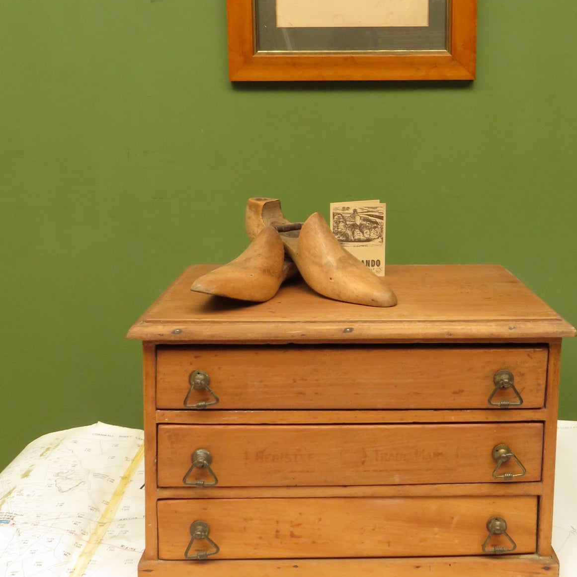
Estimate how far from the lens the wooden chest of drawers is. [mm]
It's roughly 774 mm from the lens.
